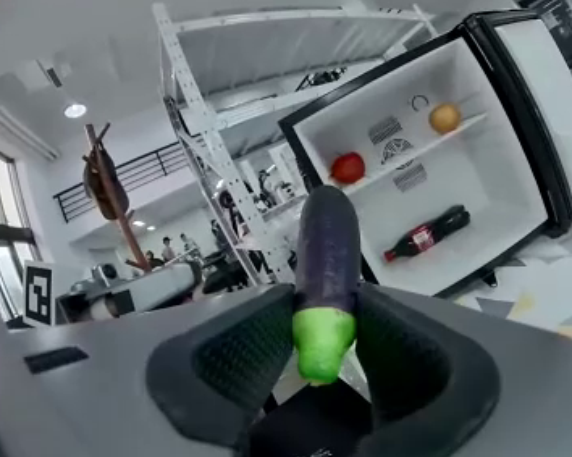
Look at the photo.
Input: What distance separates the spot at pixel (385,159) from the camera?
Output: 22.4 inches
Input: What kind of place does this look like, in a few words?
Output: A bright indoor workspace or lab
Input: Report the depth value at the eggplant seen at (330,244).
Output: 4.7 inches
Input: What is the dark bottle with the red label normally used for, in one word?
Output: Drinking
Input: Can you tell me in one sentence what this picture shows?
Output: A black gripper holds a purple eggplant with a green end in front of an open fridge containing two round fruits and a dark bottle with a red label, with white metal shelving and a large room behind.
